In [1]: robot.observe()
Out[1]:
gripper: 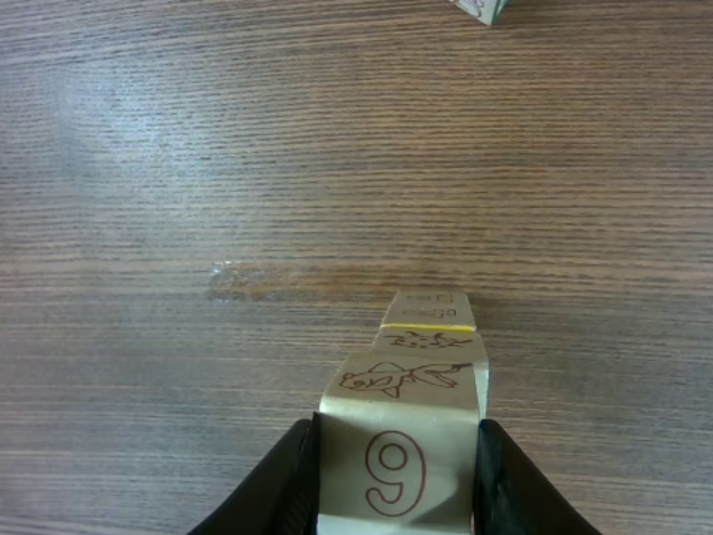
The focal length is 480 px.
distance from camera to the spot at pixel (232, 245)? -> ~21.9 cm
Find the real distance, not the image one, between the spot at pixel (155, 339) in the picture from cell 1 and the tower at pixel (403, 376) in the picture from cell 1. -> ~16.8 cm
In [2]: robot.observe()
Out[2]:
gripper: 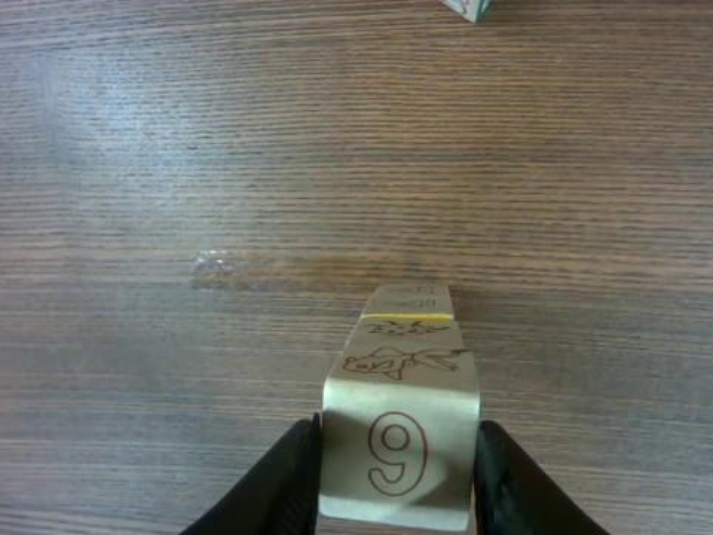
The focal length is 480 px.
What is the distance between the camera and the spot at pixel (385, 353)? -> ~11.3 cm
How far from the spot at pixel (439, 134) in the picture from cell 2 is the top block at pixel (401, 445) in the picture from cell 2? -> ~14.2 cm
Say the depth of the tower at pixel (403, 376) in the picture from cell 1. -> ~9.9 cm
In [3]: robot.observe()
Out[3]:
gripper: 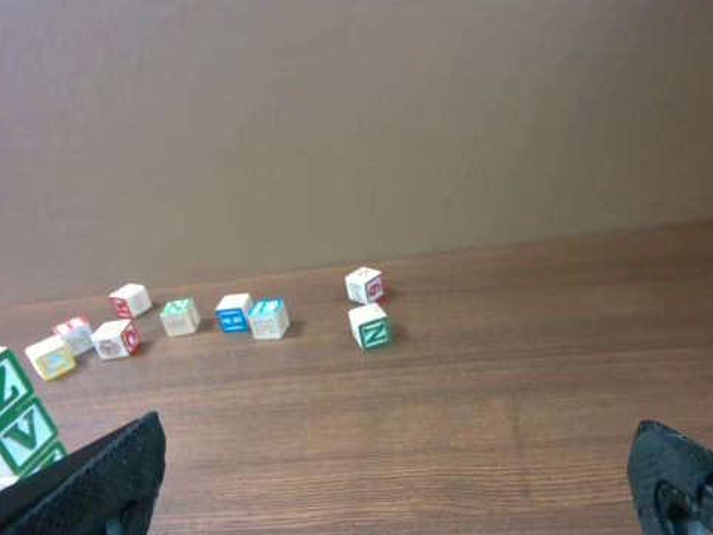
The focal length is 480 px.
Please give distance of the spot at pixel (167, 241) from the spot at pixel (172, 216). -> ~3.9 cm
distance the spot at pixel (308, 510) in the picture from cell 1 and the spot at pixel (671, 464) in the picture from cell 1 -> ~19.1 cm
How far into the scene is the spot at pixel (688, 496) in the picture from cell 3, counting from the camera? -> ~7.2 cm
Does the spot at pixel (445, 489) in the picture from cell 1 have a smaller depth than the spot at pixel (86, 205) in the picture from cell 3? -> Yes
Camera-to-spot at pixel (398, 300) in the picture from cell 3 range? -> ~53.0 cm
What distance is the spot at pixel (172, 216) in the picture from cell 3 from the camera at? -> ~64.0 cm
